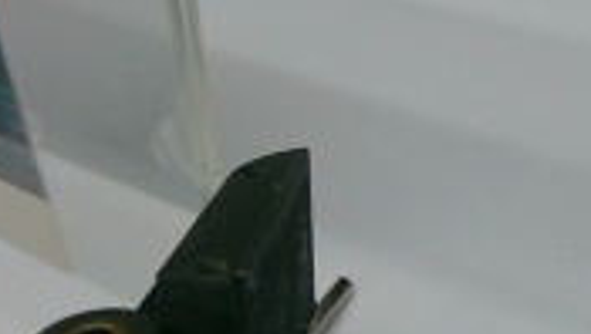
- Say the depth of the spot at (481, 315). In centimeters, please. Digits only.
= 21.8
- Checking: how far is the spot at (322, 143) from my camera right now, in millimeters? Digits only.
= 283
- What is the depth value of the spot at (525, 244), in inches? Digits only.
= 9.2
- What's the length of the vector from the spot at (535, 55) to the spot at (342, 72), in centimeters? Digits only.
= 8.1
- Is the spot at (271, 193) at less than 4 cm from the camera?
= no
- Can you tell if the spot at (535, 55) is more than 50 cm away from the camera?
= no
